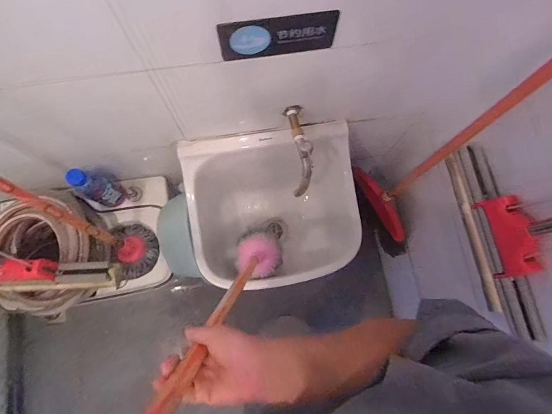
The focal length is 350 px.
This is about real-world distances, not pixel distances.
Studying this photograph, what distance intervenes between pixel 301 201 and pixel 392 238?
1.075 feet

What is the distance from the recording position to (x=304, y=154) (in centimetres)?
70.7

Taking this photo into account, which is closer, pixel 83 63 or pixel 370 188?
pixel 83 63

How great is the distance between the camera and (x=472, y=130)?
2.144 feet

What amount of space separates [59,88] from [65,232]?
1.199 ft

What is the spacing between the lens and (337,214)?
96.2 cm

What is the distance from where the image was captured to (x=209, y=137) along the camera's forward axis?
0.855 metres

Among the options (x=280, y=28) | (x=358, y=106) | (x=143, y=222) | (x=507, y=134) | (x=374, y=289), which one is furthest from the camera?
(x=374, y=289)

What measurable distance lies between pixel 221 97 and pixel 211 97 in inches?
0.89

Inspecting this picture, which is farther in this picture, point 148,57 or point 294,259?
point 294,259

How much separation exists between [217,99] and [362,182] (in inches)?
21.01

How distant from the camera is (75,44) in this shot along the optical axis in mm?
586

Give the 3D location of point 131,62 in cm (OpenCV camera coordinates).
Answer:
(-26.6, -26.7, 64.6)

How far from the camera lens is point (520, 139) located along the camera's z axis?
0.600 m

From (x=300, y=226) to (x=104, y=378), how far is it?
0.949 metres

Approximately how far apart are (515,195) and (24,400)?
1.594m

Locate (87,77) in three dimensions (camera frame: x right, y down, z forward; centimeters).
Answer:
(-35.1, -24.2, 65.3)

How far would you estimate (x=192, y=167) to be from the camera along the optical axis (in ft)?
2.823

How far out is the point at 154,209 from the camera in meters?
1.016

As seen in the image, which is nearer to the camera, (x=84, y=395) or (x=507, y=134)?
(x=507, y=134)

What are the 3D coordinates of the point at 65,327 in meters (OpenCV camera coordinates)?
(-0.785, 0.452, 1.307)

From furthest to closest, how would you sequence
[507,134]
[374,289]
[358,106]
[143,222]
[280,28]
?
[374,289] > [143,222] > [358,106] > [507,134] > [280,28]

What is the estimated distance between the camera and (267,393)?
0.349 meters
